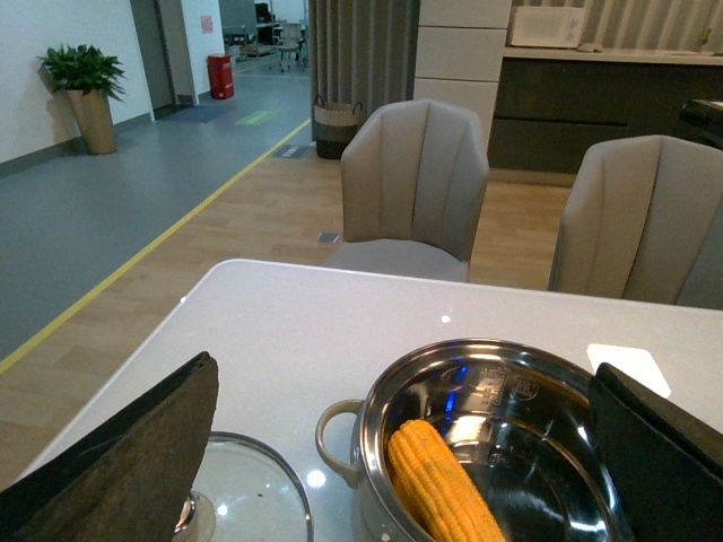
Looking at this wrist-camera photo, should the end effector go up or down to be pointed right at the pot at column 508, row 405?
Down.

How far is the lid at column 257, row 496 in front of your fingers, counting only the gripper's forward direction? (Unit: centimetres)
Roughly 20.0 centimeters.

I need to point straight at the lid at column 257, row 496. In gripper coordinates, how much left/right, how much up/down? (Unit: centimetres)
Left: 11.2 centimeters, then down: 34.1 centimeters.

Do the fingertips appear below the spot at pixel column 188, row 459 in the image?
Nope.

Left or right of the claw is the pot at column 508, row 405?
Right.

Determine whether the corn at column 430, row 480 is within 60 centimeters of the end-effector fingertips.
Yep.

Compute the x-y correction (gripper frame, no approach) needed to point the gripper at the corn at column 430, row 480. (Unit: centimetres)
Right: 4.6 centimeters, then down: 24.3 centimeters.

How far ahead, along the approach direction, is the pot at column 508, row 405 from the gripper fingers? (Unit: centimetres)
Roughly 24.0 centimeters.

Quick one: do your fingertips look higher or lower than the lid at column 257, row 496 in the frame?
Higher.

